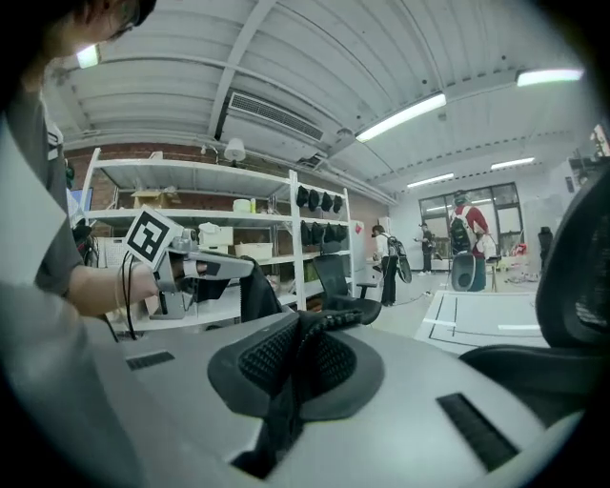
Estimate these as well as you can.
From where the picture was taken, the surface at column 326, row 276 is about 1.6 m away.
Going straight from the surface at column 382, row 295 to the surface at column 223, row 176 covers 3.1 m.
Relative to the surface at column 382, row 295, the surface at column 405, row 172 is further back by 0.6 m.
